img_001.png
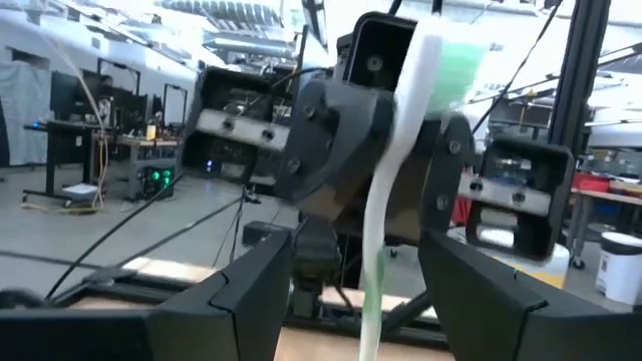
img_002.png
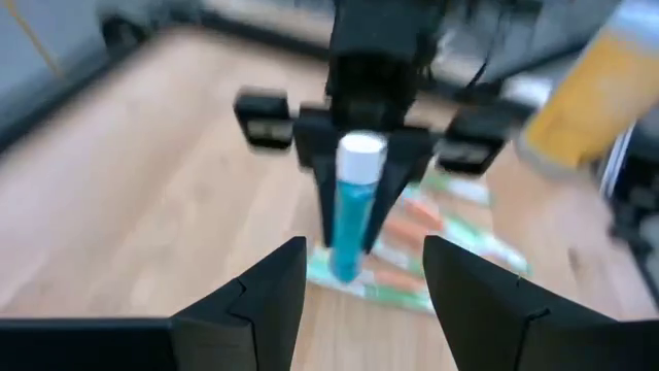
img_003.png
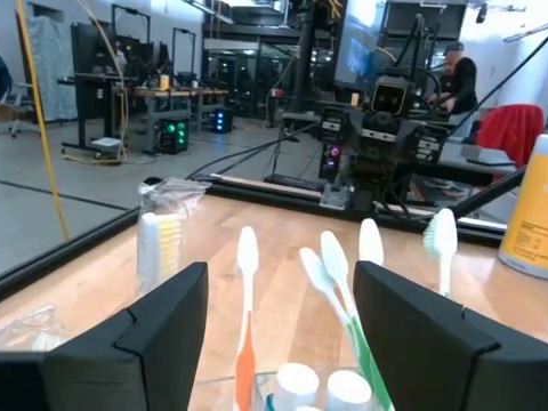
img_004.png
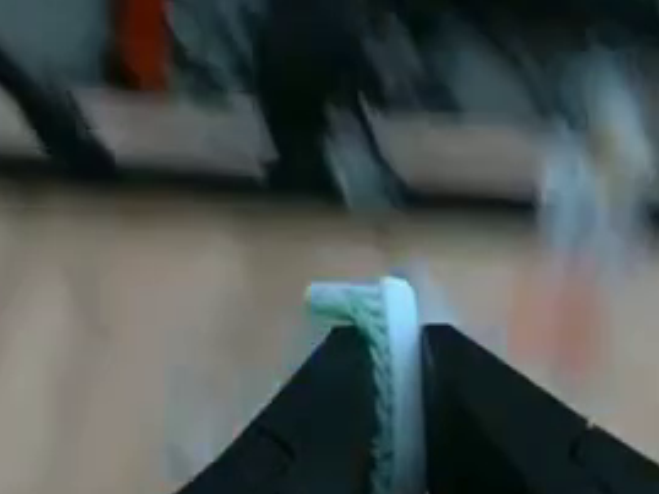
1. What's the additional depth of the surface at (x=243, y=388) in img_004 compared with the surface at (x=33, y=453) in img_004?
6 cm
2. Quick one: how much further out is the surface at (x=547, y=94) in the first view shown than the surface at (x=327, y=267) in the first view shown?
368 cm
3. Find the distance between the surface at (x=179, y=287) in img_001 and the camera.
57 cm
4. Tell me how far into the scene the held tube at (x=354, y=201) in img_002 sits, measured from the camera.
18 cm
